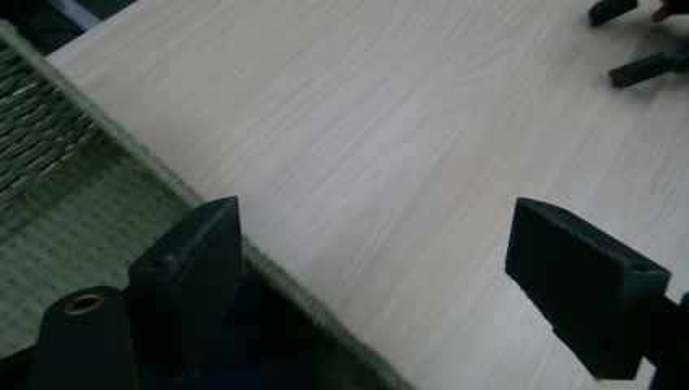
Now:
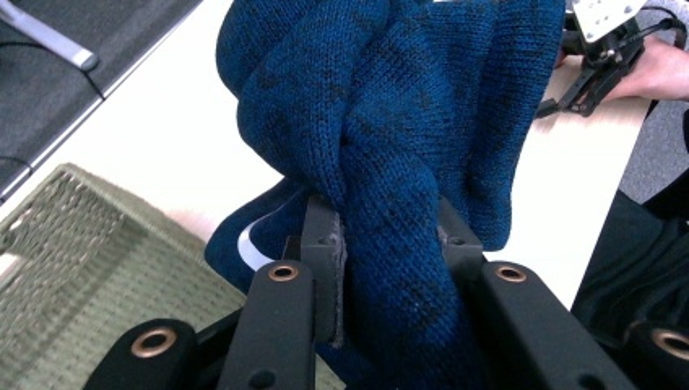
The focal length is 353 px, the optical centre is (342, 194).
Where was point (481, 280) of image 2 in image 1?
on the gripper
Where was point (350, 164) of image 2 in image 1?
out of view
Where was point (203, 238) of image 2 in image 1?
[182, 181]
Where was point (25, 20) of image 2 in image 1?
[76, 9]
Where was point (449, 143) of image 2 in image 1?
out of view
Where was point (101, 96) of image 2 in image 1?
hidden
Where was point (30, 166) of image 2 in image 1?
hidden
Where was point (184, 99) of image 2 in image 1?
[194, 28]
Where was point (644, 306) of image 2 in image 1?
out of view
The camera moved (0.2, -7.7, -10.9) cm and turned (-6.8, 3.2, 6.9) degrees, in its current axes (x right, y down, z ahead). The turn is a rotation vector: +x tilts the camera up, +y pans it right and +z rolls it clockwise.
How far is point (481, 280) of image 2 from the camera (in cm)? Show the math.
Same point in image 1: it moves with the camera, so can't triangulate
Depth ≈ 7.0 cm
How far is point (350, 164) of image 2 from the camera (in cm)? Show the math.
Same point in image 1: out of view, so can't triangulate
Depth ≈ 8.9 cm
